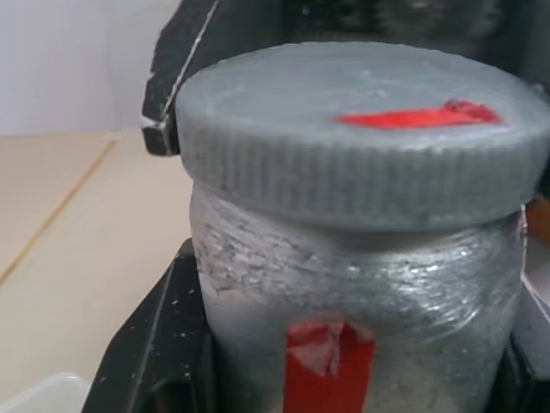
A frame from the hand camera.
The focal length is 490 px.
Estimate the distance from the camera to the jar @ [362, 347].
0.055 metres
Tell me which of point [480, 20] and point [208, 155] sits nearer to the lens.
Point [208, 155]
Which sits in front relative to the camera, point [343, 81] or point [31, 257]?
Point [343, 81]
